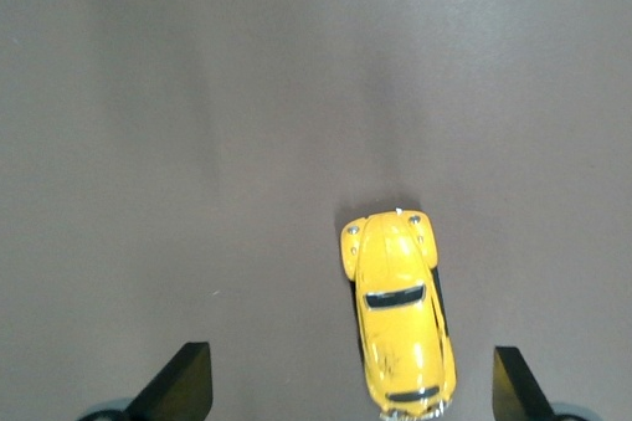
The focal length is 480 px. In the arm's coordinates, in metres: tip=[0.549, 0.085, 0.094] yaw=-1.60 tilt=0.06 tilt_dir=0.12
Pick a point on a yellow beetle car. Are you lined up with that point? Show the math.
Yellow beetle car: at (389, 250)
Going straight down, the gripper lands at: (365, 300)
Offset right in the image ≈ 0.012 m
Offset up in the image ≈ 0.023 m
Image right, in the arm's axes = (cos(yaw), sin(yaw)) = (cos(-1.60), sin(-1.60)) = (-0.029, -1.000)
Image up, in the arm's axes = (-sin(yaw), cos(yaw)) = (1.000, -0.029)
Move = offset right × image right + offset up × image up = 0.012 × (-0.029, -1.000) + 0.023 × (1.000, -0.029) = (0.023, -0.013) m
New position = tip + move = (0.549, 0.085) + (0.023, -0.013) = (0.572, 0.072) m
Distance to move = √(0.023² + (-0.013)²) = 0.026 m
Lined up (within 0.02 m)? 0.026 ≥ 0.02, so no
